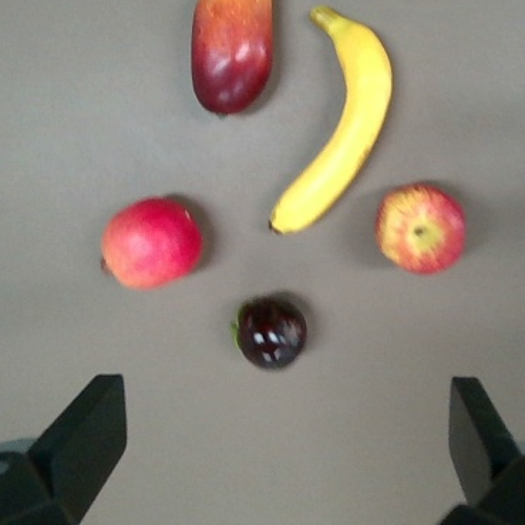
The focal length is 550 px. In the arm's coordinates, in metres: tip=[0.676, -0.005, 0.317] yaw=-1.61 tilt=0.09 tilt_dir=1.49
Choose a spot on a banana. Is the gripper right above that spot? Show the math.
Banana: pixel (346, 127)
Where the gripper would land: (344, 235)
Gap right in the image ≈ 0.005 m
Gap up in the image ≈ 0.093 m
Image right, in the arm's axes = (cos(yaw), sin(yaw)) = (cos(-1.61), sin(-1.61)) = (-0.039, -0.999)
Image up, in the arm's axes = (-sin(yaw), cos(yaw)) = (0.999, -0.039)
Move = gap right × image right + gap up × image up = 0.005 × (-0.039, -0.999) + 0.093 × (0.999, -0.039) = (0.093, -0.009) m
Goal = tip + move = (0.676, -0.005) + (0.093, -0.009) = (0.769, -0.014) m
Distance to move = √(0.093² + (-0.009)²) = 0.093 m
Lined up (within 0.02 m)? 0.093 ≥ 0.02, so no
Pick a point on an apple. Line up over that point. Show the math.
Apple: pixel (421, 229)
Where the gripper would land: (344, 235)
Gap right in the image ≈ 0.062 m
Gap up in the image ≈ 0.014 m
Image right, in the arm's axes = (cos(yaw), sin(yaw)) = (cos(-1.61), sin(-1.61)) = (-0.039, -0.999)
Image up, in the arm's axes = (-sin(yaw), cos(yaw)) = (0.999, -0.039)
Move = gap right × image right + gap up × image up = 0.062 × (-0.039, -0.999) + 0.014 × (0.999, -0.039) = (0.012, -0.062) m
Goal = tip + move = (0.676, -0.005) + (0.012, -0.062) = (0.688, -0.067) m
Distance to move = √(0.012² + (-0.062)²) = 0.063 m
Lined up before moving (within 0.02 m)? 0.063 ≥ 0.02, so no
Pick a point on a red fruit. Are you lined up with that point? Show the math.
Red fruit: pixel (152, 242)
Where the gripper would land: (344, 235)
Gap right in the image ≈ -0.148 m
Gap up in the image ≈ 0.004 m
Image right, in the arm's axes = (cos(yaw), sin(yaw)) = (cos(-1.61), sin(-1.61)) = (-0.039, -0.999)
Image up, in the arm's axes = (-sin(yaw), cos(yaw)) = (0.999, -0.039)
Move = gap right × image right + gap up × image up = -0.148 × (-0.039, -0.999) + 0.004 × (0.999, -0.039) = (0.010, 0.148) m
Goal = tip + move = (0.676, -0.005) + (0.010, 0.148) = (0.686, 0.143) m
Distance to move = √(0.010² + 0.148²) = 0.148 m
Lined up (within 0.02 m)? 0.148 ≥ 0.02, so no
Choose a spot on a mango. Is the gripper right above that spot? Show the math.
Mango: pixel (234, 34)
Where the gripper would land: (344, 235)
Gap right in the image ≈ -0.078 m
Gap up in the image ≈ 0.164 m
Image right, in the arm's axes = (cos(yaw), sin(yaw)) = (cos(-1.61), sin(-1.61)) = (-0.039, -0.999)
Image up, in the arm's axes = (-sin(yaw), cos(yaw)) = (0.999, -0.039)
Move = gap right × image right + gap up × image up = -0.078 × (-0.039, -0.999) + 0.164 × (0.999, -0.039) = (0.167, 0.072) m
Goal = tip + move = (0.676, -0.005) + (0.167, 0.072) = (0.843, 0.067) m
Distance to move = √(0.167² + 0.072²) = 0.182 m
Lined up (within 0.02 m)? 0.182 ≥ 0.02, so no
